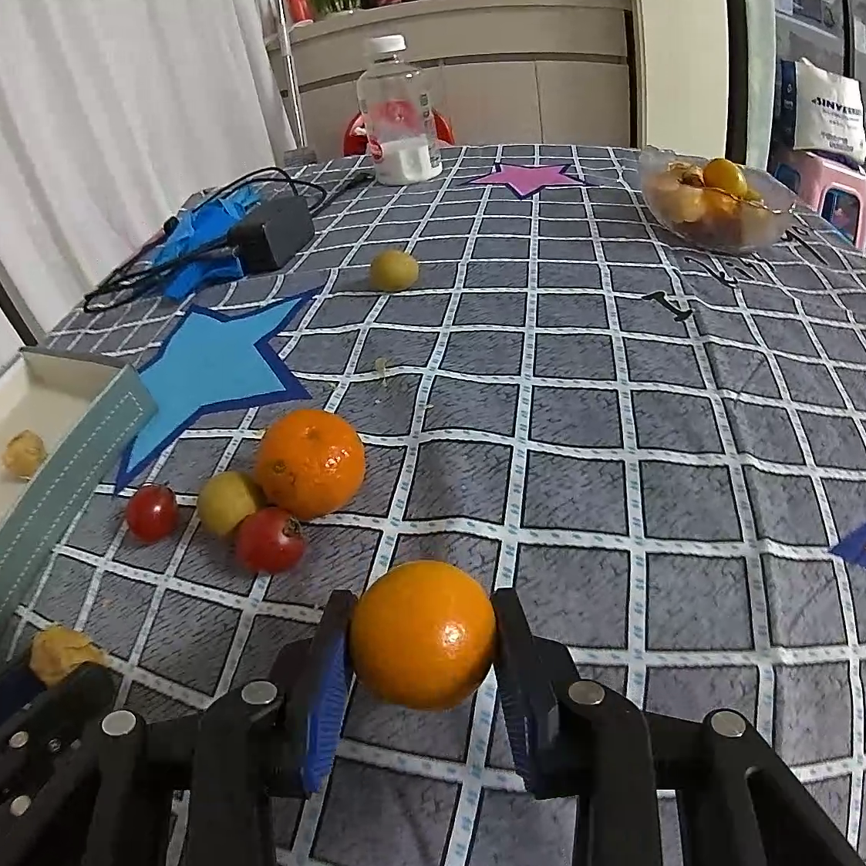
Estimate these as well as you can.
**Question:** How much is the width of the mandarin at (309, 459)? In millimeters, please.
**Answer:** About 38 millimeters.

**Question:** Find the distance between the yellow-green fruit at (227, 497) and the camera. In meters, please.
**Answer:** That's 0.159 meters.

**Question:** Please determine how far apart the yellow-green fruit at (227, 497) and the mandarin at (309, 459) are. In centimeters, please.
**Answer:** It comes to 3.5 centimeters.

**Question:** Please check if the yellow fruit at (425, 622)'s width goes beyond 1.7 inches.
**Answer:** no

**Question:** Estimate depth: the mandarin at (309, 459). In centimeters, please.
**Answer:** I'd estimate 15.4 centimeters.

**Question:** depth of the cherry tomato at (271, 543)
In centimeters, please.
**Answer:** Maybe 15.0 centimeters.

